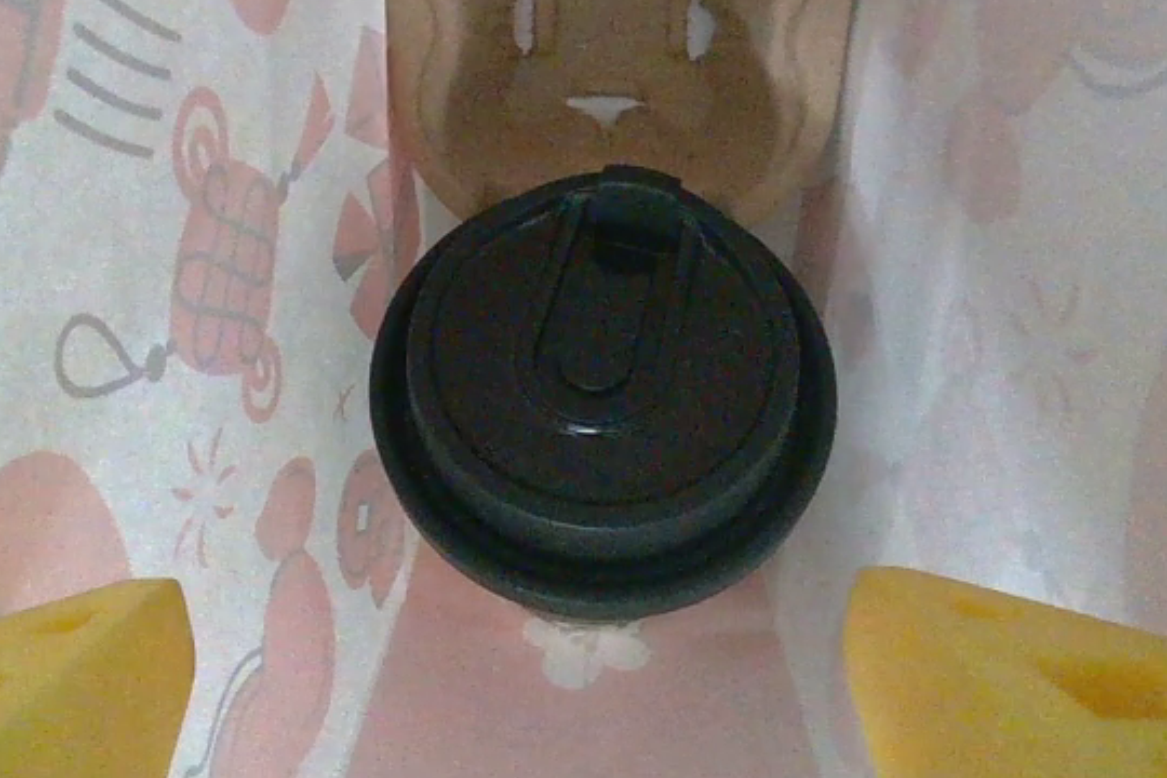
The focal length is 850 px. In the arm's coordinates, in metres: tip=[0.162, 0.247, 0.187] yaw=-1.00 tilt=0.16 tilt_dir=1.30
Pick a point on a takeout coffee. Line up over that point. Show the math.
Takeout coffee: at (604, 413)
Where the gripper would land: (550, 385)
Offset right in the picture ≈ 0.009 m
Offset up in the picture ≈ -0.004 m
Picture right, in the arm's axes = (cos(yaw), sin(yaw)) = (cos(-1.00), sin(-1.00)) = (0.540, -0.841)
Picture up, in the arm's axes = (-sin(yaw), cos(yaw)) = (0.841, 0.540)
Move = offset right × picture right + offset up × picture up = 0.009 × (0.540, -0.841) + (-0.004) × (0.841, 0.540) = (0.001, -0.010) m
Goal = tip + move = (0.162, 0.247) + (0.001, -0.010) = (0.163, 0.237) m
Length of the move = √(0.001² + (-0.010)²) = 0.010 m
Lined up before moving (within 0.02 m)? 0.010 < 0.02, so yes
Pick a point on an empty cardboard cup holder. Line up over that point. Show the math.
Empty cardboard cup holder: at (614, 14)
Where the gripper would land: (550, 385)
Offset right in the picture ≈ 0.012 m
Offset up in the picture ≈ 0.063 m
Picture right, in the arm's axes = (cos(yaw), sin(yaw)) = (cos(-1.00), sin(-1.00)) = (0.540, -0.841)
Picture up, in the arm's axes = (-sin(yaw), cos(yaw)) = (0.841, 0.540)
Move = offset right × picture right + offset up × picture up = 0.012 × (0.540, -0.841) + 0.063 × (0.841, 0.540) = (0.059, 0.024) m
Goal = tip + move = (0.162, 0.247) + (0.059, 0.024) = (0.221, 0.271) m
Length of the move = √(0.059² + 0.024²) = 0.064 m
Lined up before moving (within 0.02 m)? 0.064 ≥ 0.02, so no
